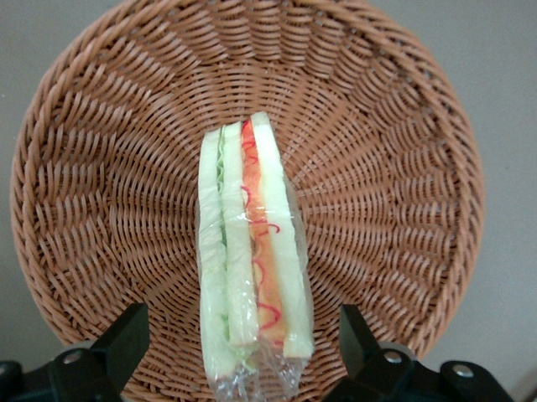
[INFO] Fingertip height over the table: 10.0 centimeters.
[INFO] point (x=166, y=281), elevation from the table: 1.6 centimeters.
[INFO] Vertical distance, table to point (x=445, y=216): 5.1 centimeters.
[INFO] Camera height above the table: 25.3 centimeters.
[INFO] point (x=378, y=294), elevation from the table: 2.2 centimeters.
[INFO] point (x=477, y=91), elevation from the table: 0.0 centimeters.
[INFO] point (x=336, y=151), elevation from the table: 1.8 centimeters.
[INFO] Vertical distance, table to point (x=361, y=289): 1.6 centimeters.
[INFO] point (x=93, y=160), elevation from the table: 2.2 centimeters.
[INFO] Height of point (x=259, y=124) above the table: 4.4 centimeters.
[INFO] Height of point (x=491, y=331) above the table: 0.0 centimeters.
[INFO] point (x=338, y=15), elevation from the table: 5.8 centimeters.
